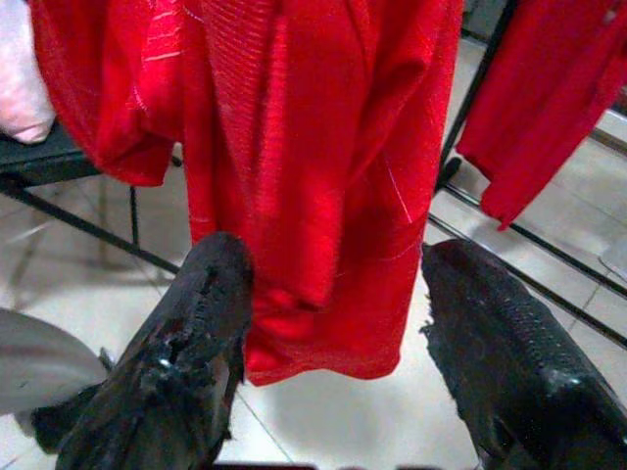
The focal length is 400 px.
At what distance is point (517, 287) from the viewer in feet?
0.24

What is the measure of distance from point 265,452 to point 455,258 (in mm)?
742

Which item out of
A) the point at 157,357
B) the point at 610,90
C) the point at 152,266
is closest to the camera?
the point at 157,357

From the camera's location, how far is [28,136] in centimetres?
60.5

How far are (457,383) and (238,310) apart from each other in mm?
47

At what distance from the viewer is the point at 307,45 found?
74 millimetres

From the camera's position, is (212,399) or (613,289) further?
(613,289)

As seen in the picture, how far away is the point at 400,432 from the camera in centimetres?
72.9

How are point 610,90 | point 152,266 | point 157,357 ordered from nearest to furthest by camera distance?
point 157,357 → point 610,90 → point 152,266

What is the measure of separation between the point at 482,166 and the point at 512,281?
3.108 ft

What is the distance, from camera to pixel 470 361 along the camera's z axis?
0.243 feet

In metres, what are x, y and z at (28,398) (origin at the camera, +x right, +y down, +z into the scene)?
(-0.284, 0.170, 0.398)

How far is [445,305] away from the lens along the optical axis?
86 mm

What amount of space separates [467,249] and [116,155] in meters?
0.20

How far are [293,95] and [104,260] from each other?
0.95 metres

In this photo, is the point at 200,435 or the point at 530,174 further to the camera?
the point at 530,174

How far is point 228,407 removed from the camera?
7.3cm

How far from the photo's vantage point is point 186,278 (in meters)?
0.07

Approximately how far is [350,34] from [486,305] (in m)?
0.06

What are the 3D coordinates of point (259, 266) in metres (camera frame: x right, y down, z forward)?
(-0.013, 0.009, 0.100)

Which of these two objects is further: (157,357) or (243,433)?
(243,433)

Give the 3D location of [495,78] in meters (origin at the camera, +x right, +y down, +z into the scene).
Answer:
(0.377, -0.309, 0.787)

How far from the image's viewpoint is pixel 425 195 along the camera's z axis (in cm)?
13.2
